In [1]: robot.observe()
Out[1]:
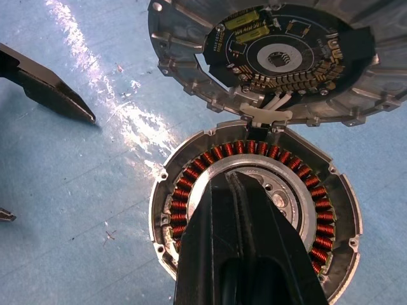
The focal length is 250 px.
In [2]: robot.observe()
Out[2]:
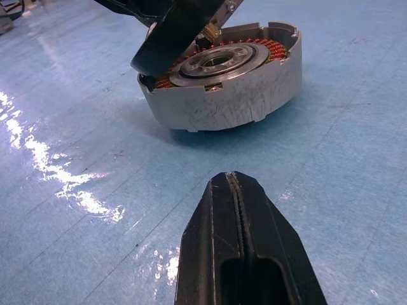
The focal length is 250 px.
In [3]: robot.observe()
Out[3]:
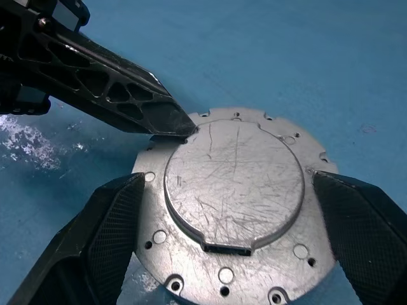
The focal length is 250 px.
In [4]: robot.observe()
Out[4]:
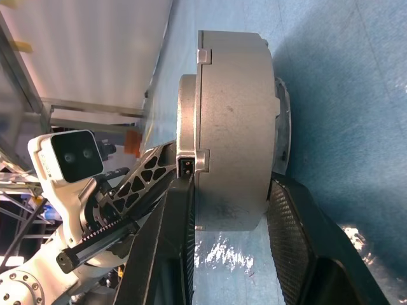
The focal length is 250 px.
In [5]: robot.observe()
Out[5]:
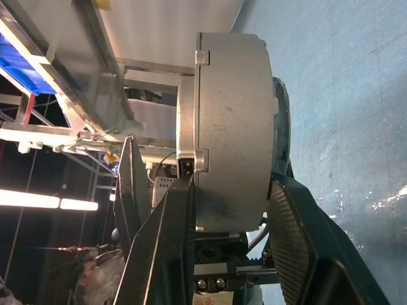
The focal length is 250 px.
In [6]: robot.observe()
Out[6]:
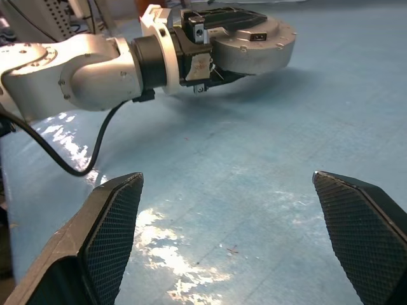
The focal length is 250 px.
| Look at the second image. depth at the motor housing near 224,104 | 12.6cm |
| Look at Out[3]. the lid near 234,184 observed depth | 9.7cm |
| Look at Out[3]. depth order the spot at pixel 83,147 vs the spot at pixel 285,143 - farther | the spot at pixel 83,147 |
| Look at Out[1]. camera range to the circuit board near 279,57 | 9.4cm |
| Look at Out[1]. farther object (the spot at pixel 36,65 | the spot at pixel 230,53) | the spot at pixel 36,65 |
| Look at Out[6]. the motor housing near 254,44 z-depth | 23.6cm |
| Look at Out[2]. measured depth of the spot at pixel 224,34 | 17.7cm |
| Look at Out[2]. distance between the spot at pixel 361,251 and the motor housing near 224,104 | 8.4cm |
